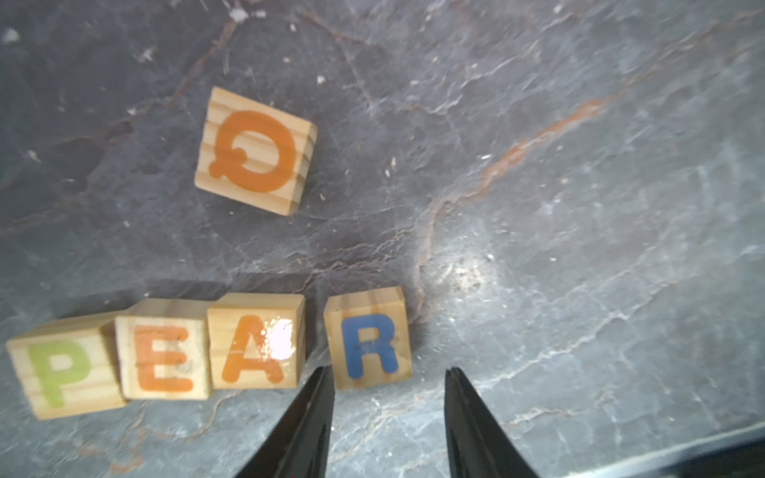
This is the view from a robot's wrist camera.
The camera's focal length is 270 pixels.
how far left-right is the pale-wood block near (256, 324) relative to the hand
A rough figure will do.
0.05 m to the left

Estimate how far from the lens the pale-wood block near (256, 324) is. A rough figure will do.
0.09 m

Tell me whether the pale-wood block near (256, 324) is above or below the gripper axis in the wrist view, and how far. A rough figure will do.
0.02 m up

